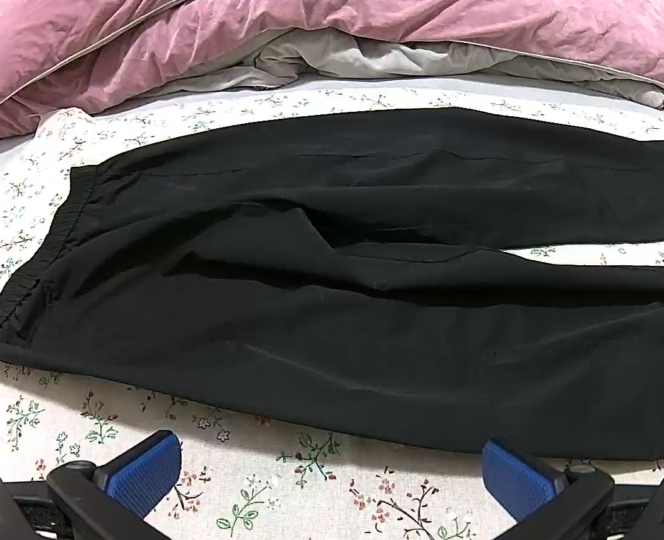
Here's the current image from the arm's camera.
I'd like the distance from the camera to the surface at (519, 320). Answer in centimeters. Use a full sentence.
The surface at (519, 320) lies at roughly 34.9 centimeters from the camera.
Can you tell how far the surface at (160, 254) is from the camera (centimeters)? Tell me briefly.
The camera depth at the surface at (160, 254) is 41.3 centimeters.
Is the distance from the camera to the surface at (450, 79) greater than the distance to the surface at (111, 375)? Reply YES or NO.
YES
